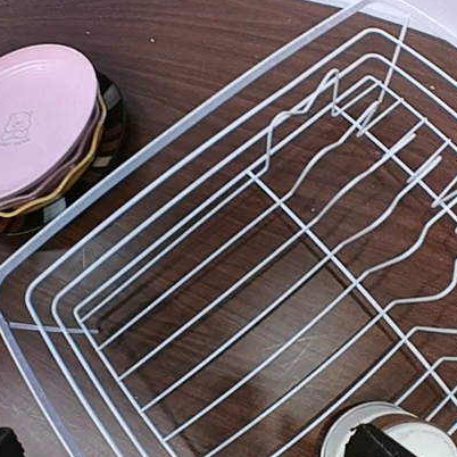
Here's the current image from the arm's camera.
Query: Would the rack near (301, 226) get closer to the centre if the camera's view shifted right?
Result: yes
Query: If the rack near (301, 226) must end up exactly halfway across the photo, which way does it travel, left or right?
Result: left
